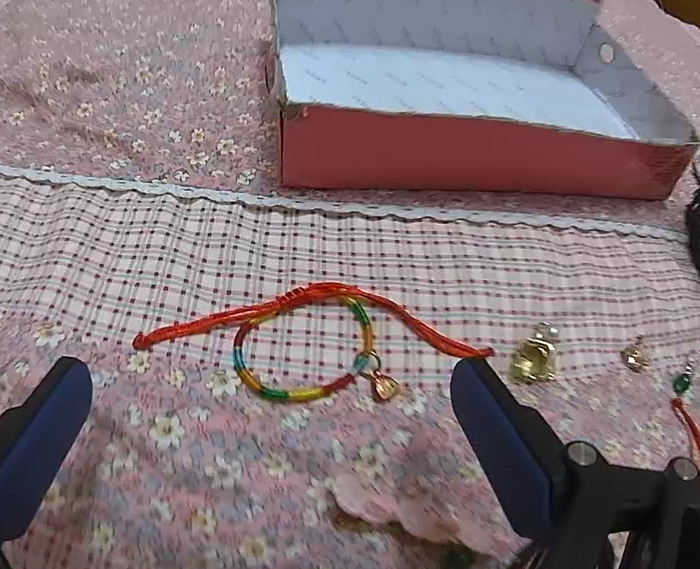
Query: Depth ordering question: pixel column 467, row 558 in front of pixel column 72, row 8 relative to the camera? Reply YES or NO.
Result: YES
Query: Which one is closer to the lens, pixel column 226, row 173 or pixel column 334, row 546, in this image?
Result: pixel column 334, row 546
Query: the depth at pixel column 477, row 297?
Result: 7.0 in
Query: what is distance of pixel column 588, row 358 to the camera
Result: 6.8 in
